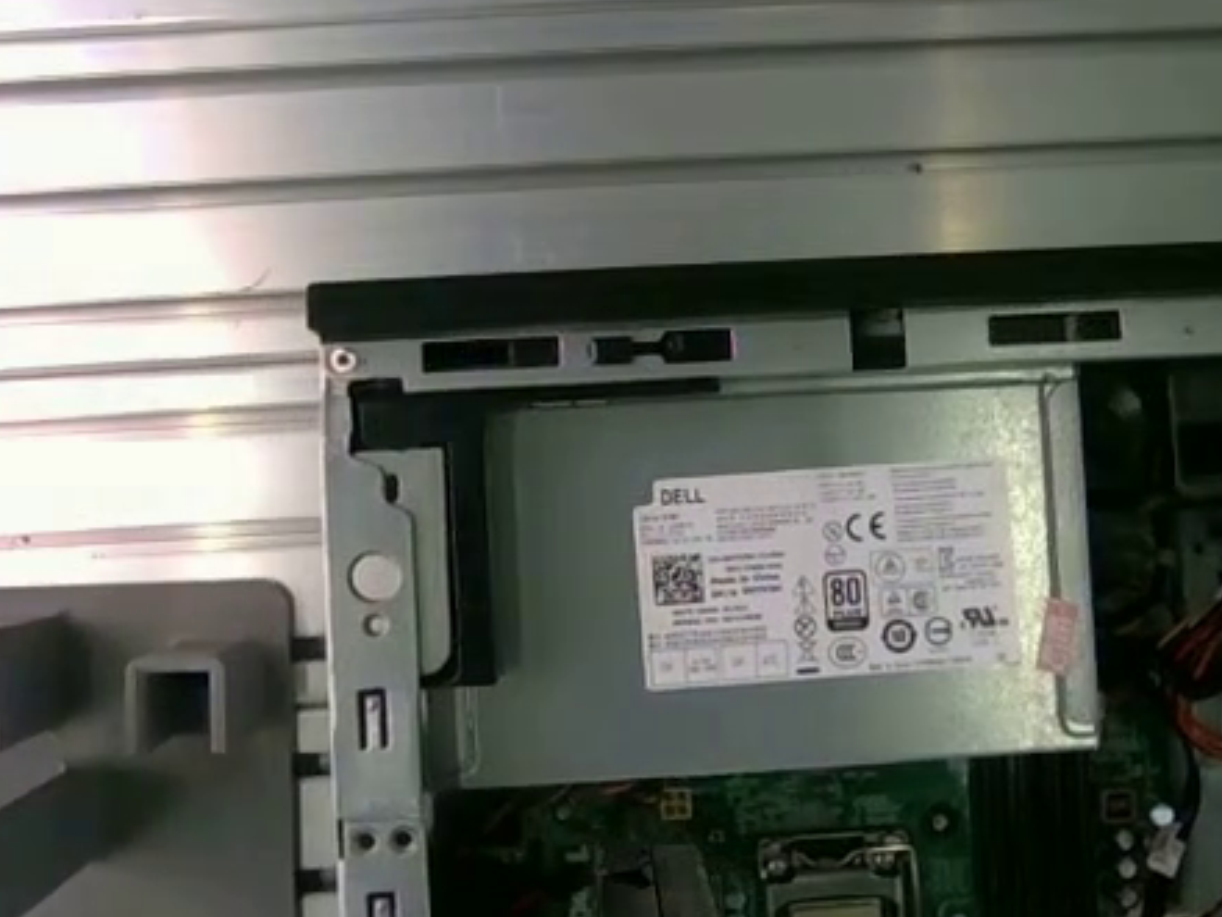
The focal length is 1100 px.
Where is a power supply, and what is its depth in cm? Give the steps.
Location: (781, 582)
Opposite edges: (733, 361), (756, 769)
Span in the image = √((756 − 733)² + (769 − 361)²) = 409 px
Real span ≈ 8.2 cm
Distance = focal length × real span / span in the image = 1100 × 8.2 / 409 = 22.1 cm
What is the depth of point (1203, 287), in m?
0.216
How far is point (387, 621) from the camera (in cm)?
20.8
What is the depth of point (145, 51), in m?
0.383
